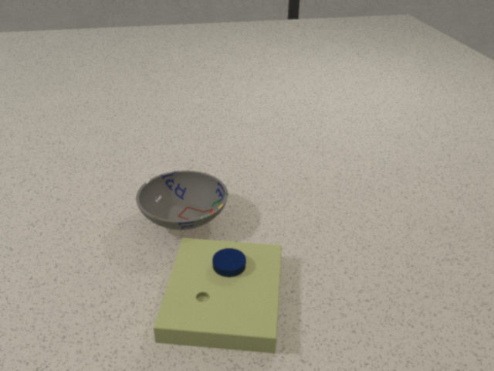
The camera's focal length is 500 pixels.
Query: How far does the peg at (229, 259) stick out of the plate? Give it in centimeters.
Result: 0.7 centimetres.
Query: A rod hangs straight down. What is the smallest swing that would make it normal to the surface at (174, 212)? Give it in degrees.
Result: 0 degrees.
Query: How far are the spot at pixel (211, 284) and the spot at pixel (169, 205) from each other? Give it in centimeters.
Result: 13.3 centimetres.
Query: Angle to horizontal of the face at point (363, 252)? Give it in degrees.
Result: 0 degrees.
